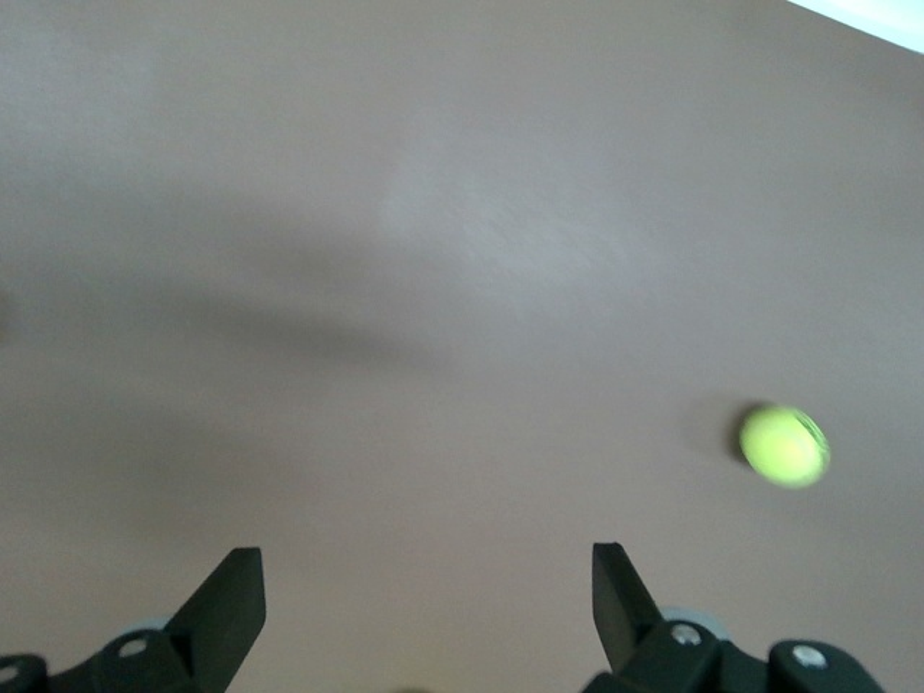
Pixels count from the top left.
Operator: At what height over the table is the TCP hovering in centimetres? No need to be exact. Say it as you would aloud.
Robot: thirty-five centimetres
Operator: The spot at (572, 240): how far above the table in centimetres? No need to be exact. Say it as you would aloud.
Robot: zero centimetres
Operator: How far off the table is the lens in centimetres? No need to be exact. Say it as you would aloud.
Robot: fifty centimetres
